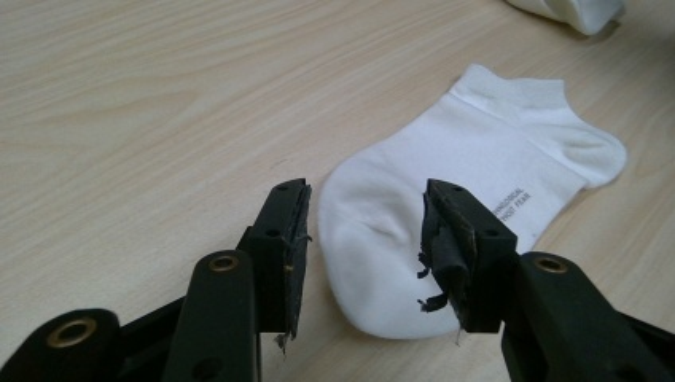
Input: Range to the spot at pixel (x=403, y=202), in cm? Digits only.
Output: 15.3
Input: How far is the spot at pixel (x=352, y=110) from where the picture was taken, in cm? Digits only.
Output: 18.2
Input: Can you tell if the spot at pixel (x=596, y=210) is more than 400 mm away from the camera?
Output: No.
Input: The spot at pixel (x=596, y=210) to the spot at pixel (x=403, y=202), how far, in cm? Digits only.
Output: 10.0
